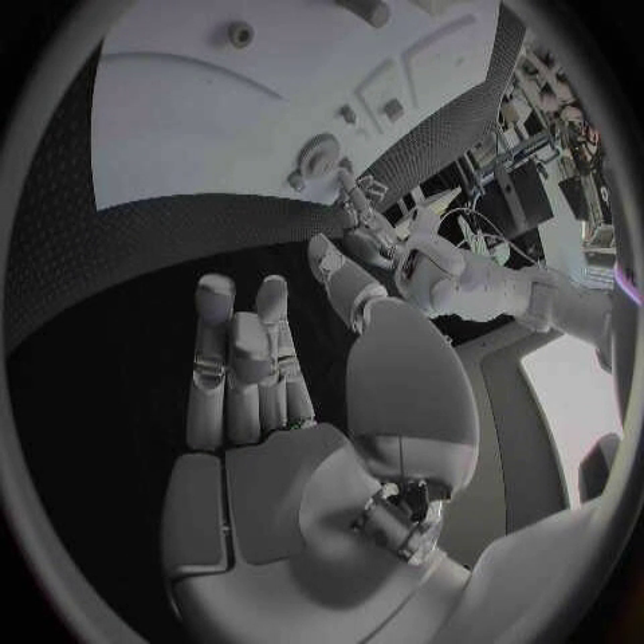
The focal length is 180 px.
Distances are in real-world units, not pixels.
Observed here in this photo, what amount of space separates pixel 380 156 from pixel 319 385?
67.4cm

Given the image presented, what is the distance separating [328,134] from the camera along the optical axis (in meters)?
0.177

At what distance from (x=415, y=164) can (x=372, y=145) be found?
0.765ft

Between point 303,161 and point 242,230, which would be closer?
point 303,161

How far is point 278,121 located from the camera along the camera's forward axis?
0.432ft

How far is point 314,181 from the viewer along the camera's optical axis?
0.863 feet

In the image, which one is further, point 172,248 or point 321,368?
point 321,368

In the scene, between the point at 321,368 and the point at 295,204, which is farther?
the point at 321,368

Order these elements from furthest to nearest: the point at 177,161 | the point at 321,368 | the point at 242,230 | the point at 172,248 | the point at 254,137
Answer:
the point at 321,368, the point at 242,230, the point at 172,248, the point at 254,137, the point at 177,161

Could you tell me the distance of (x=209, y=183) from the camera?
149 mm

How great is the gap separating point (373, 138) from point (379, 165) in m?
0.103

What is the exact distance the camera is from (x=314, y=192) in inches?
11.60

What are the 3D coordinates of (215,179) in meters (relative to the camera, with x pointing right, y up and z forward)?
(-0.107, 0.119, 0.149)

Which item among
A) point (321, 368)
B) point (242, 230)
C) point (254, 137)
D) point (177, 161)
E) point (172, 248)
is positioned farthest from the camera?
point (321, 368)

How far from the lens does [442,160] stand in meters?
0.402

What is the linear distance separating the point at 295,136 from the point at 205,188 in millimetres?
108

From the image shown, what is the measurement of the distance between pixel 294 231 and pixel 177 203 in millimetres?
286

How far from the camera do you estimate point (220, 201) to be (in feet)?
0.606

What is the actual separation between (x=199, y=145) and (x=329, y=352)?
30.89 inches

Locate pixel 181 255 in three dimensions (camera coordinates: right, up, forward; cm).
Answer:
(-20.0, 7.7, 21.4)

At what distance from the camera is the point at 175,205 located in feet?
0.461

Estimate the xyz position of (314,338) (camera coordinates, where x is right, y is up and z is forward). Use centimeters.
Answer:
(-1.3, -6.3, 80.0)

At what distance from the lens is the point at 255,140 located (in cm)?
13.8
